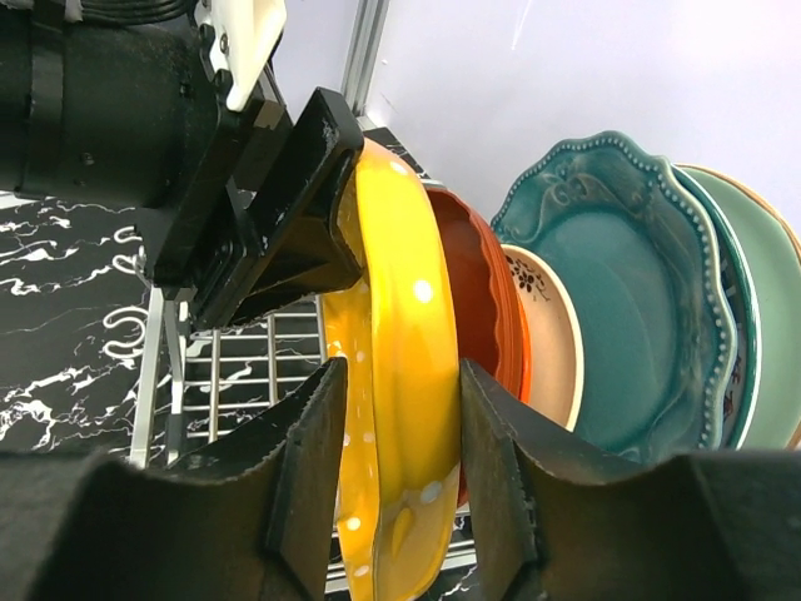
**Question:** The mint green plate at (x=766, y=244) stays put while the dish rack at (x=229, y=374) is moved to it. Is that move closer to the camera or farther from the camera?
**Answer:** closer

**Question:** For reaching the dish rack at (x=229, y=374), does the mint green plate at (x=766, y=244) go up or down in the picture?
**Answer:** down

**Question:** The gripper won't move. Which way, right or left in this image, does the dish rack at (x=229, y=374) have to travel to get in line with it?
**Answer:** right

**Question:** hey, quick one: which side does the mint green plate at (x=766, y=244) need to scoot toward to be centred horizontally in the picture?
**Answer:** left

